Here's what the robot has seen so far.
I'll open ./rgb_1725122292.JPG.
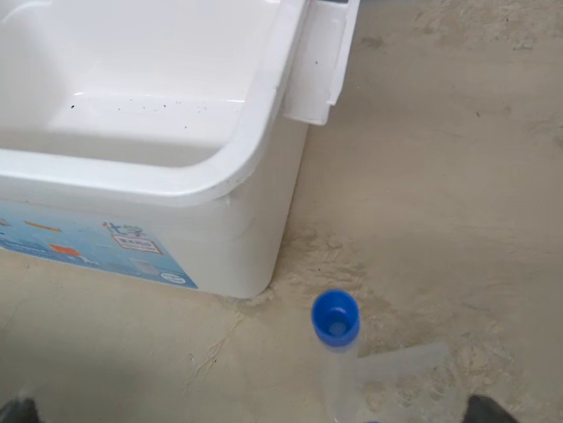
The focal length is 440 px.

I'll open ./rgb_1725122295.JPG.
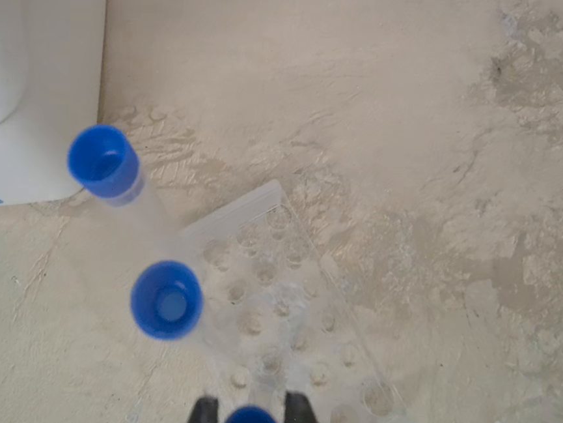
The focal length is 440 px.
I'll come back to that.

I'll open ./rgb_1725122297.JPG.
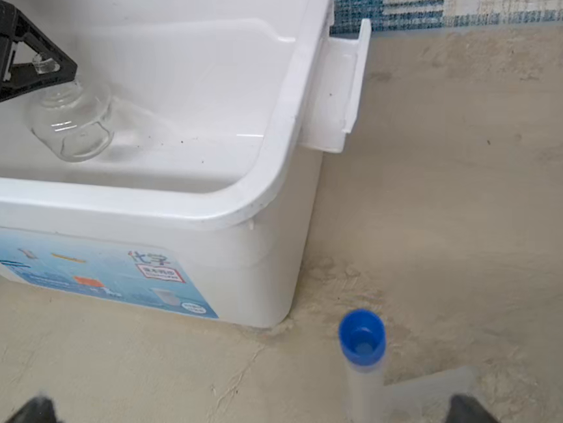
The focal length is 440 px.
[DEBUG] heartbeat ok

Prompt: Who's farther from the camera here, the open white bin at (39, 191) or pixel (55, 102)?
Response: It's pixel (55, 102).

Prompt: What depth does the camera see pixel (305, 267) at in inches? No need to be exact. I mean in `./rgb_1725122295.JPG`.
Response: Approximately 10 in.

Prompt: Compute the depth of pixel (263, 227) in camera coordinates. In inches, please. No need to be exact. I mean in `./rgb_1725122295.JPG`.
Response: I'd estimate 11 in.

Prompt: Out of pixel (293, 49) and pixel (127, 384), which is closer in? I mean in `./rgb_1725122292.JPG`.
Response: Pixel (293, 49) is nearer.

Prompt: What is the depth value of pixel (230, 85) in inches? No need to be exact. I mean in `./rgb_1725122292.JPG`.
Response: That's 16 in.

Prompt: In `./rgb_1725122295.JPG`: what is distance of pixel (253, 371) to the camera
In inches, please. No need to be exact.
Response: It's roughly 10 in from the lens.

